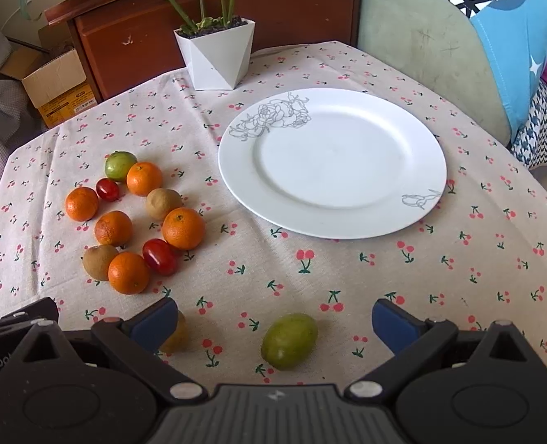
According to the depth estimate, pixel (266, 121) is 0.299 m from the camera.
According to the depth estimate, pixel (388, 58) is 0.446 m from the camera.
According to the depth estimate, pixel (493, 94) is 0.291 m from the camera.
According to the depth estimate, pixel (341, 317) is 0.185 m from the camera.
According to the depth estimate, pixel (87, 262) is 0.192 m from the camera.
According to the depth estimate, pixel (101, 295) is 0.199 m from the camera.
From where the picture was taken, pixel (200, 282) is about 0.205 m away.
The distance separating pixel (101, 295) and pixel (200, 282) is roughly 0.079 m.
